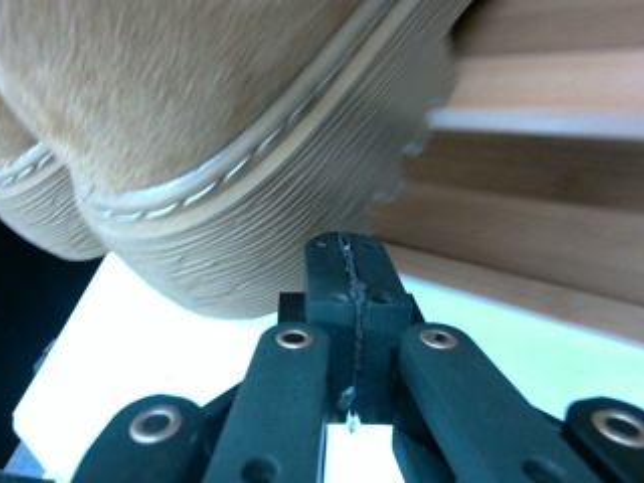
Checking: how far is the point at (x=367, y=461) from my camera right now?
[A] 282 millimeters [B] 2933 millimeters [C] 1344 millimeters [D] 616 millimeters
[A] 282 millimeters
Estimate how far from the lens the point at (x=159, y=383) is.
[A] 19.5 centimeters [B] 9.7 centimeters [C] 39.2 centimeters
[C] 39.2 centimeters
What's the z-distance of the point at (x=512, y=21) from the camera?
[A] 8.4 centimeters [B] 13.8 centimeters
[B] 13.8 centimeters
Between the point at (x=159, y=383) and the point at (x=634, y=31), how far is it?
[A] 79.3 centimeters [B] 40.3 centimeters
[B] 40.3 centimeters
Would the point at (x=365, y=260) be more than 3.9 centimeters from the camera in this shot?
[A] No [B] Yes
[B] Yes
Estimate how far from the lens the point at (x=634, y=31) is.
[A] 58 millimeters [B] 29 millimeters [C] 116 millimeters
[C] 116 millimeters
